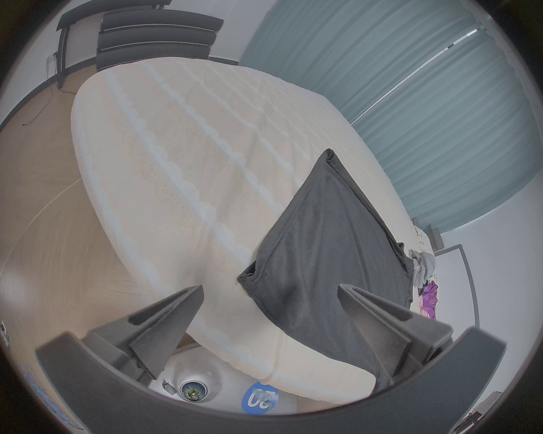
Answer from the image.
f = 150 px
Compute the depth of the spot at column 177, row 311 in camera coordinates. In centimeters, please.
Approximately 6.1 cm
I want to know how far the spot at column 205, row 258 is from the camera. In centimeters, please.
Approximately 12.1 cm
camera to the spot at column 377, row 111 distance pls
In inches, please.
Approximately 39.4 in
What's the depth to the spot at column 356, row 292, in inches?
Approximately 2.9 in
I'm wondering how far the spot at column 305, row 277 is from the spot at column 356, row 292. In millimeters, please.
Approximately 96 mm
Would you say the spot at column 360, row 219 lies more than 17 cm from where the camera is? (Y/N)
Y
